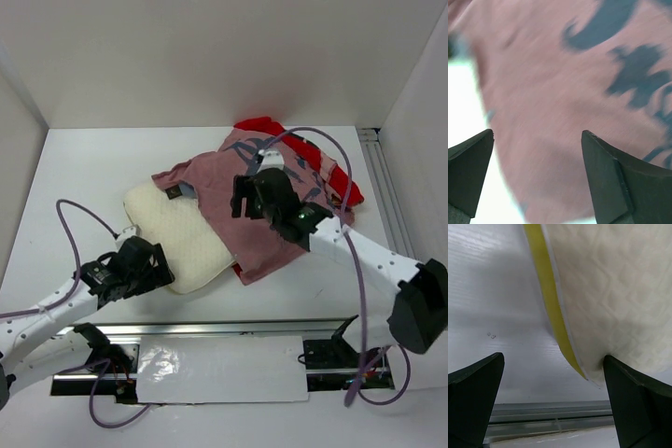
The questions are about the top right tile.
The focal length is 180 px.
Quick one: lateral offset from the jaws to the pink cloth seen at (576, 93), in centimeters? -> 5.3 to the right
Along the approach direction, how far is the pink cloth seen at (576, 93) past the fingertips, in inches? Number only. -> 3.6
